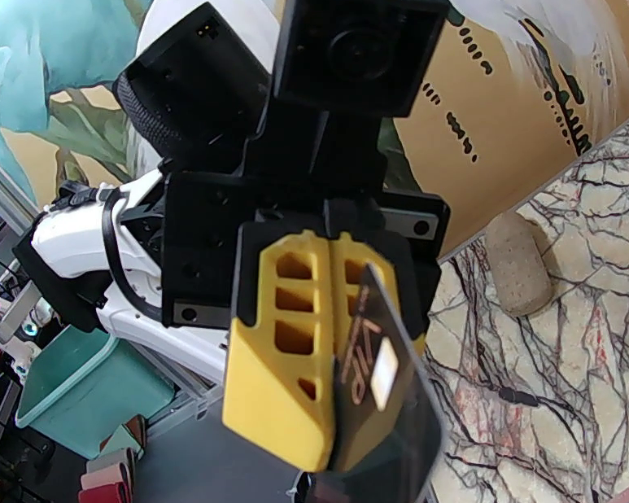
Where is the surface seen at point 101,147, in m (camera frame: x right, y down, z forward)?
(-0.276, -0.135, 0.665)

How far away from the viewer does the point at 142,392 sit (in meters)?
0.85

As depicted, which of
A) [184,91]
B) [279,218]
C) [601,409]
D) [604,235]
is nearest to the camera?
[279,218]

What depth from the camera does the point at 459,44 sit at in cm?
66.1

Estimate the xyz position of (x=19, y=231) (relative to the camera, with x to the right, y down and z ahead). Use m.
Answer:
(-0.404, -0.028, 0.671)

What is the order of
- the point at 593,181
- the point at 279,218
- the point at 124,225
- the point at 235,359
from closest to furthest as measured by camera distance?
the point at 235,359
the point at 279,218
the point at 124,225
the point at 593,181

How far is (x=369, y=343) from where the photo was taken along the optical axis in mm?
111

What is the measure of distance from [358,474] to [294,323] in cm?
4.7

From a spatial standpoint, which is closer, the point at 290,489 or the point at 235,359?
the point at 235,359

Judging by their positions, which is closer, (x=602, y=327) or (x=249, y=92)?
(x=249, y=92)

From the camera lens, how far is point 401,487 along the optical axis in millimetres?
82

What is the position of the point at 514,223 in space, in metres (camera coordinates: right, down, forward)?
(0.238, -0.034, 0.619)

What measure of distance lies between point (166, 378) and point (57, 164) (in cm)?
39.5

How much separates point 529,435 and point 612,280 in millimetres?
187

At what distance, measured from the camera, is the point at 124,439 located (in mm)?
825

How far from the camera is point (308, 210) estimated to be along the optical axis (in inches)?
7.17

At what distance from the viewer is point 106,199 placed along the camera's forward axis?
34.3 cm

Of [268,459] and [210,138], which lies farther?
[268,459]

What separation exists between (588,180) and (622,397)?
1.073 feet

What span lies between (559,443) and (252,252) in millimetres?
386

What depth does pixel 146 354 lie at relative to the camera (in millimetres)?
795

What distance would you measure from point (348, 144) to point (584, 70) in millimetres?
671

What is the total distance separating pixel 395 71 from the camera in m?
0.15
